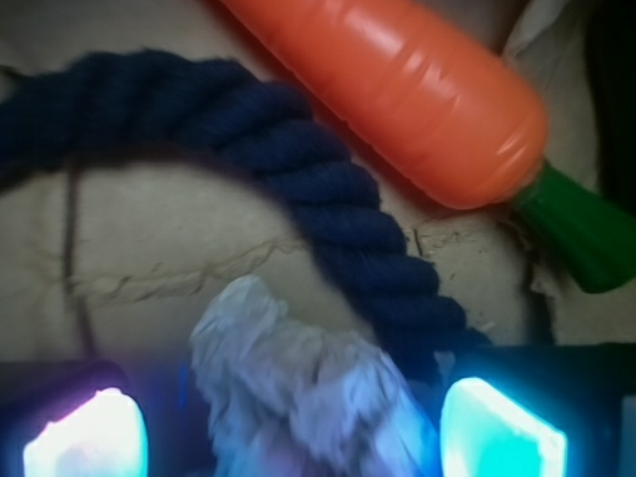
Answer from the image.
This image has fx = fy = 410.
The depth of the spot at pixel (349, 287) is 90 mm.
The spot at pixel (458, 294) appears at a camera distance of 102 mm.
The camera sees the spot at pixel (34, 188) at a depth of 80 mm.
The distance between the camera and the spot at pixel (481, 241) comes out to 104 mm.
The spot at pixel (243, 115) sits 75 mm from the camera.
Measured point to point, the spot at pixel (243, 115) and the spot at pixel (391, 269) are 41 mm apart.
In this image, the depth of the spot at pixel (239, 224) is roughly 90 mm.
